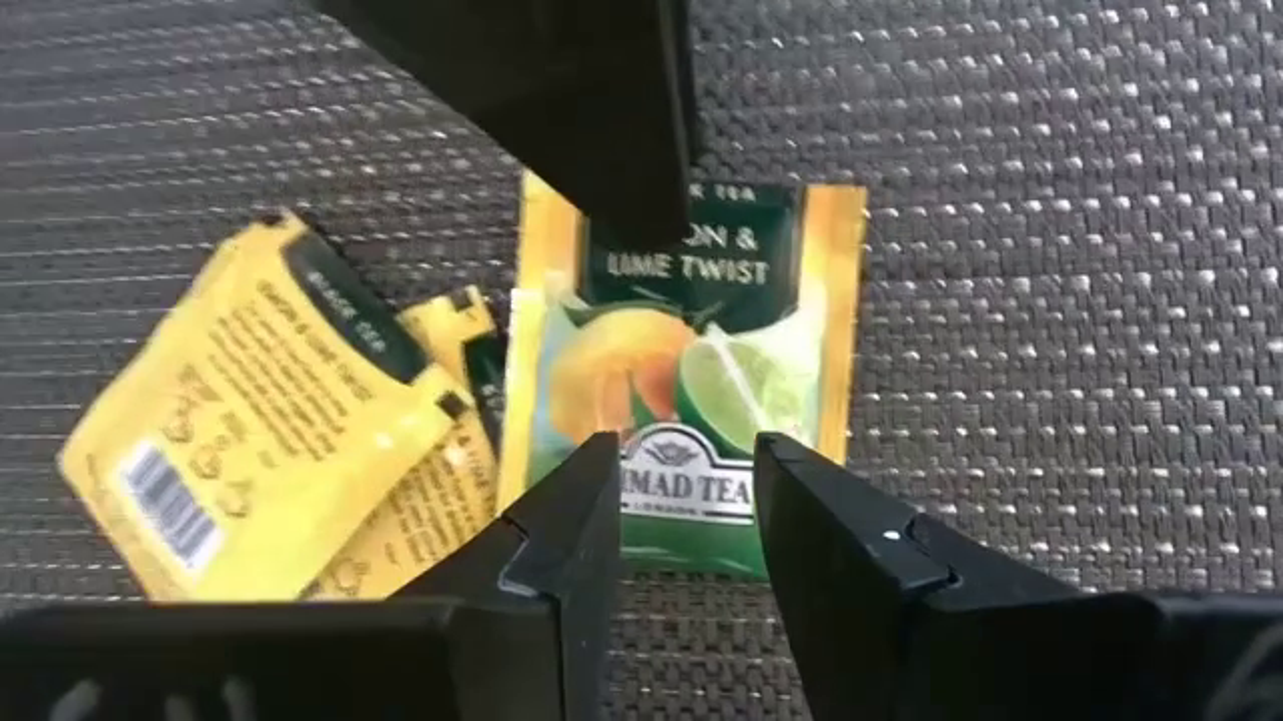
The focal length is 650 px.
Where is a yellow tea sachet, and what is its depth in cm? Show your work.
Pixel: (283, 401)
Endpoints: (129, 564), (373, 296)
Span in the image = sqrt((373 - 129)^2 + (564 - 296)^2) = 362 px
Physical span: about 7.8 cm
Depth = focal length * physical span / span in the image = 650 * 7.8 / 362 = 14.0 cm
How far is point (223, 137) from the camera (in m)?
0.146
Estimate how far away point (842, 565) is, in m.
0.073
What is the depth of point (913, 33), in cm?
13.0
